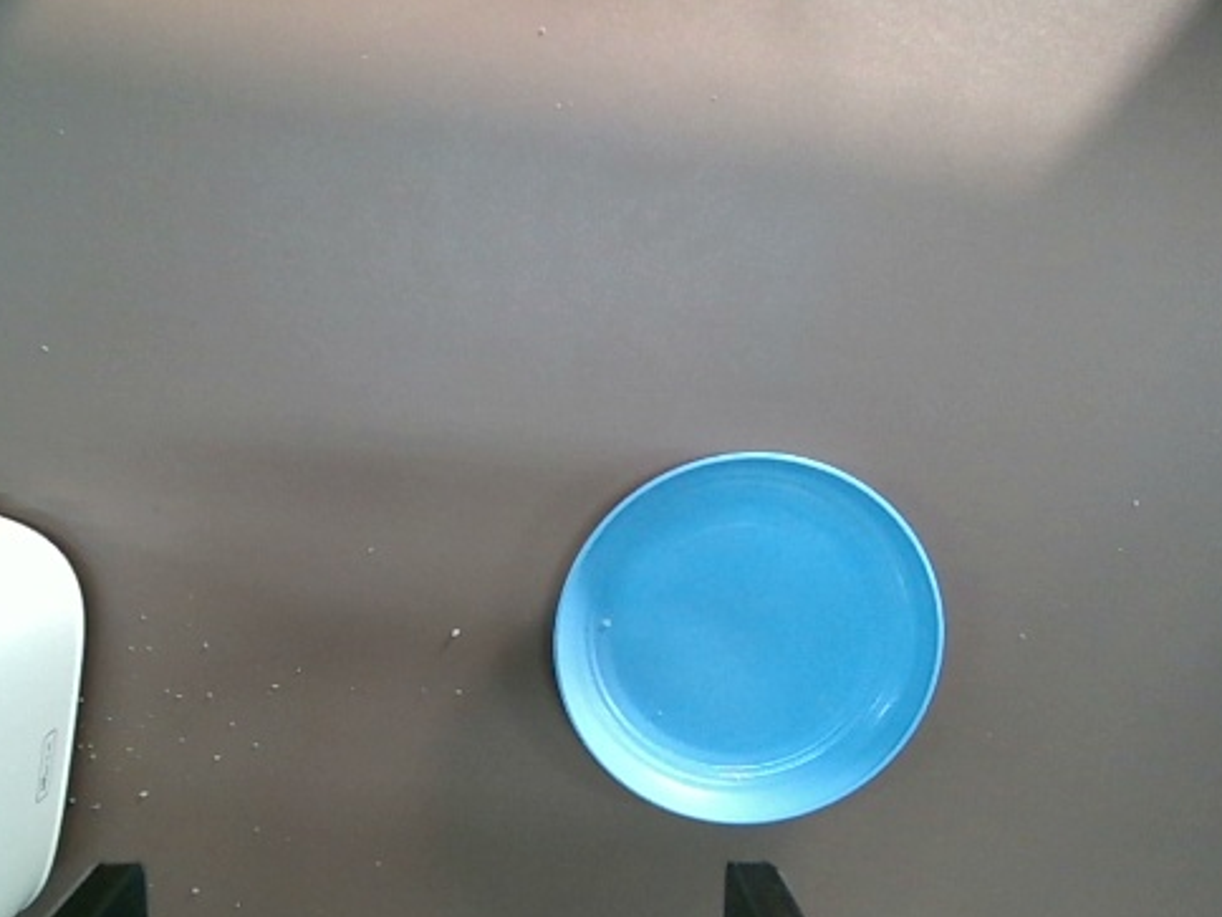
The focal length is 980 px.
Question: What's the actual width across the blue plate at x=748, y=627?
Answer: Roughly 19.7cm.

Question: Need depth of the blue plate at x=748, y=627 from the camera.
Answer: Roughly 51.8cm.

